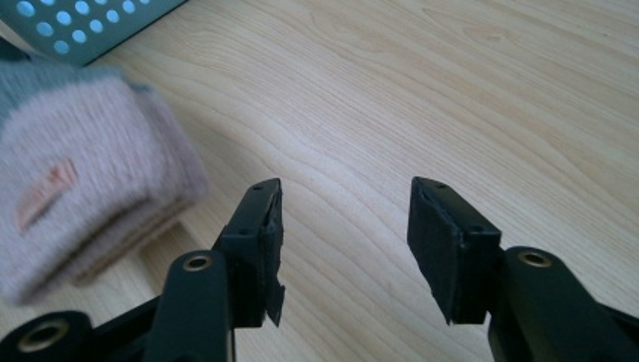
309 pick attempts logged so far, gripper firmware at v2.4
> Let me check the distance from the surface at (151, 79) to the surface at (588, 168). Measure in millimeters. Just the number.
307
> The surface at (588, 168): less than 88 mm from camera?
No
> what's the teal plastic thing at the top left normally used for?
holding or storing small items
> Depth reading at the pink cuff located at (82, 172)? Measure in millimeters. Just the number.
122
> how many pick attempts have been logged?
309 pick attempts
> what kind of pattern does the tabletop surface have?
It has a light wood grain pattern.
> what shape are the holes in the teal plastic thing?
The holes are round.
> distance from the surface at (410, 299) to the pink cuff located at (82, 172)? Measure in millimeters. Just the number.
155
